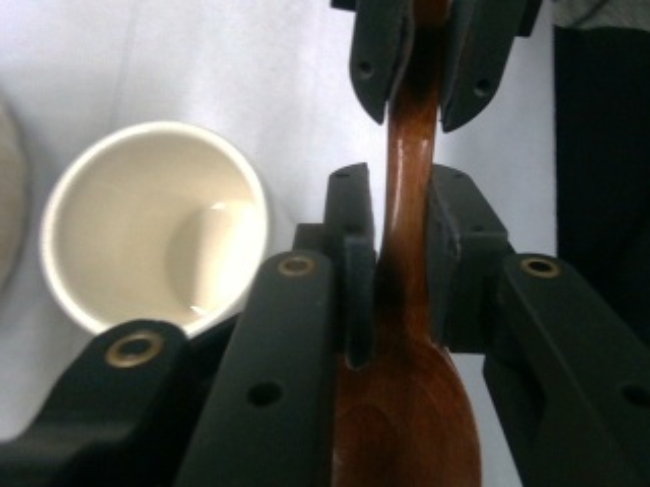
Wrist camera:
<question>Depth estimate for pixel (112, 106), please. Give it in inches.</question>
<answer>~8 in.</answer>
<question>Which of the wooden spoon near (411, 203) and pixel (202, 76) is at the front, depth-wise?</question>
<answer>The wooden spoon near (411, 203).</answer>
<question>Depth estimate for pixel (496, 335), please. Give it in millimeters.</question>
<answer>~74 mm.</answer>
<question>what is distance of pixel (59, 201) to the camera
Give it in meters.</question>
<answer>~0.13 m.</answer>
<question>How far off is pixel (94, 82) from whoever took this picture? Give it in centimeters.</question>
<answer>~22 cm.</answer>
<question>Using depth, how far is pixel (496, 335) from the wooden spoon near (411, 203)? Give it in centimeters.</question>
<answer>~3 cm.</answer>
